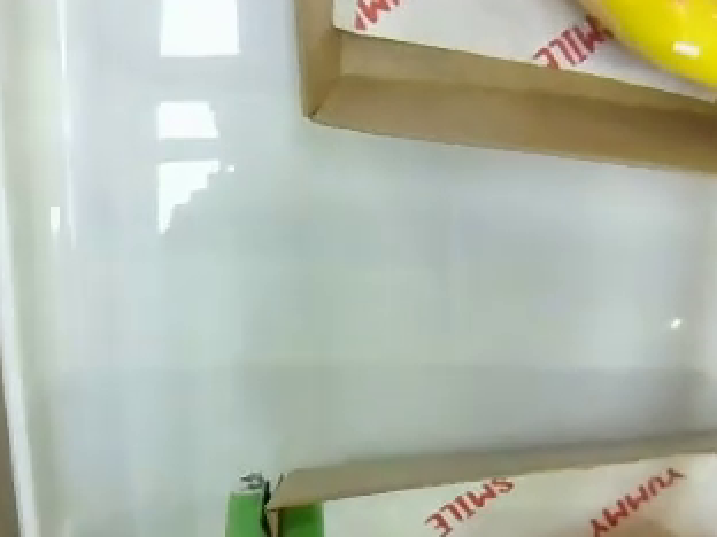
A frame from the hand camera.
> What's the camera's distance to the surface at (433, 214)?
0.170 metres
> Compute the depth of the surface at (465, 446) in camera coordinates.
0.183 metres
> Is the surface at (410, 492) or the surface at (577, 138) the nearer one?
the surface at (577, 138)
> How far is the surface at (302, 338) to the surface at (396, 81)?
0.056 metres
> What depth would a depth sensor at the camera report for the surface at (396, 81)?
0.155 metres
